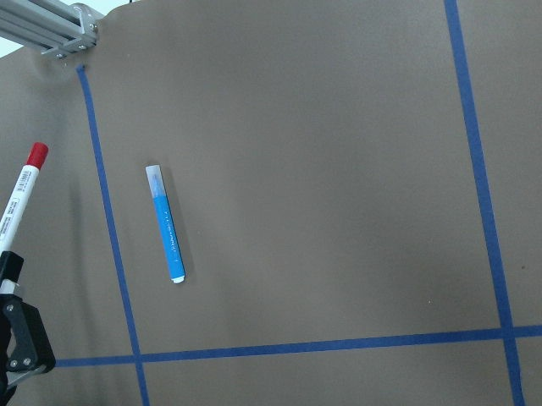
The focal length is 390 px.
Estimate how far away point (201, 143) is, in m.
0.427
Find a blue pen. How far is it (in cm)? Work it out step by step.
Location: (164, 217)
Endpoints: (152, 166), (179, 282)
Size in pixels = sqrt((179 - 152)^2 + (282 - 166)^2) = 119 px
True size: about 13.3 cm
Depth = focal length * true size / size in pixels = 390 * 13.3 / 119 = 43.6 cm
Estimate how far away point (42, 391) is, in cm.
50.9
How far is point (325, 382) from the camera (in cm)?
39.9
